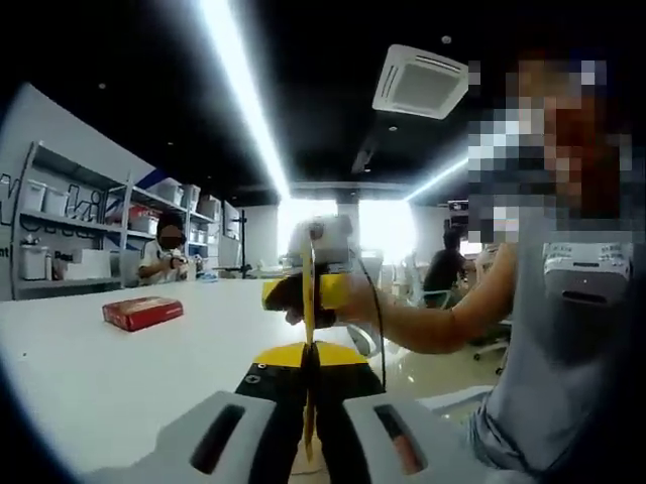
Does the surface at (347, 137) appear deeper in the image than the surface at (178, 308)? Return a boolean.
True
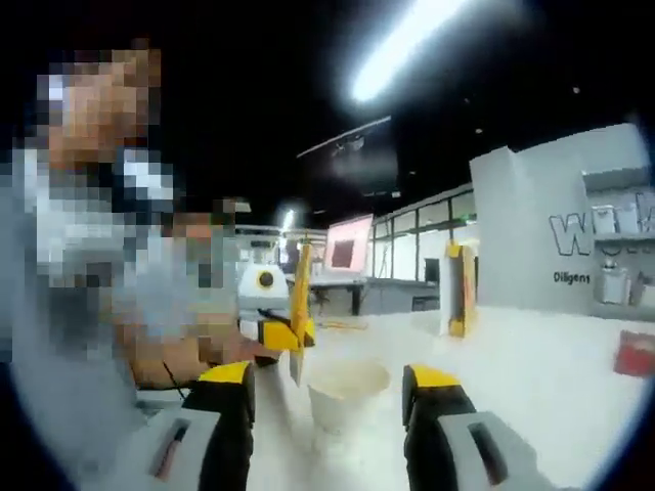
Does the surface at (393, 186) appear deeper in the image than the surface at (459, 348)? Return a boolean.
True
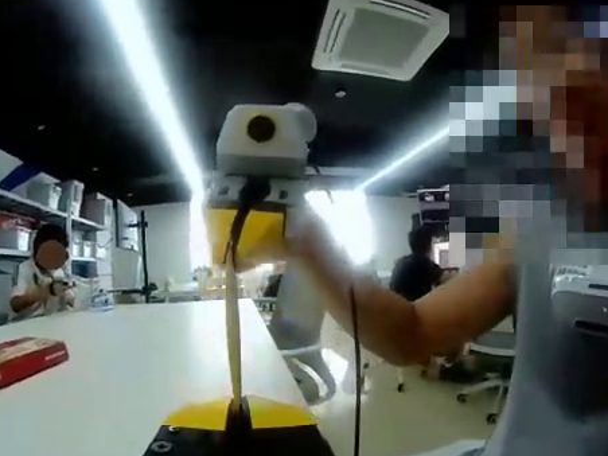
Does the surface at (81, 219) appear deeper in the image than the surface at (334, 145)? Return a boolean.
False
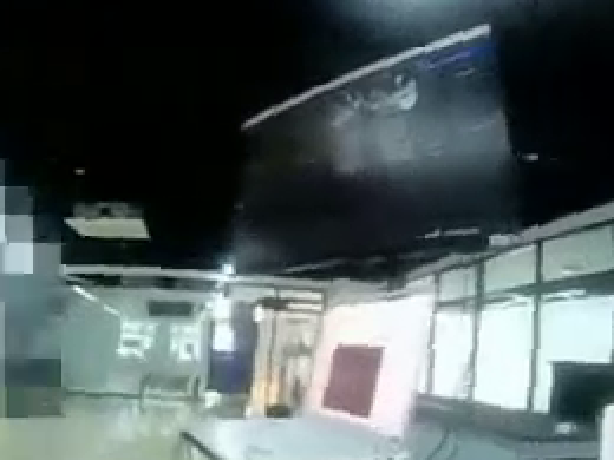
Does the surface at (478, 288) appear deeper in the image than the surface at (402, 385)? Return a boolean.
True
